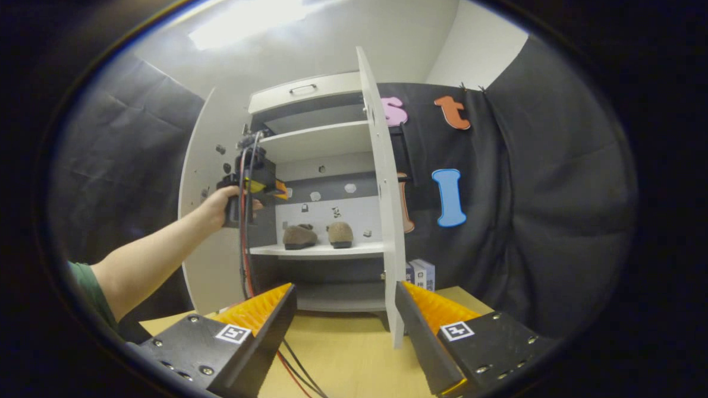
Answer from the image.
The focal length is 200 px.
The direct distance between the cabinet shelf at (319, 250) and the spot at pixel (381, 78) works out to 229.7 centimetres.
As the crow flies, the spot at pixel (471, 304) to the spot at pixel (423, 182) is 67.0 centimetres.
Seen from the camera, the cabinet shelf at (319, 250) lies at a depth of 54.8 centimetres.
